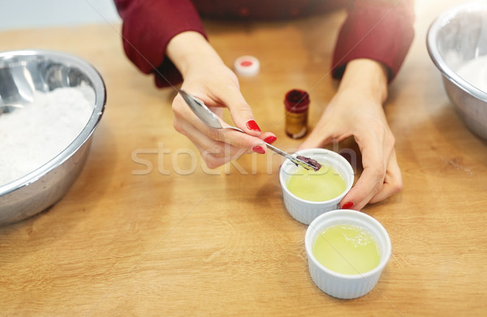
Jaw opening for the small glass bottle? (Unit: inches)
0.9
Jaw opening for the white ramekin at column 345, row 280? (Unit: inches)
3.2
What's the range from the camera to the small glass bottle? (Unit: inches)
28.0
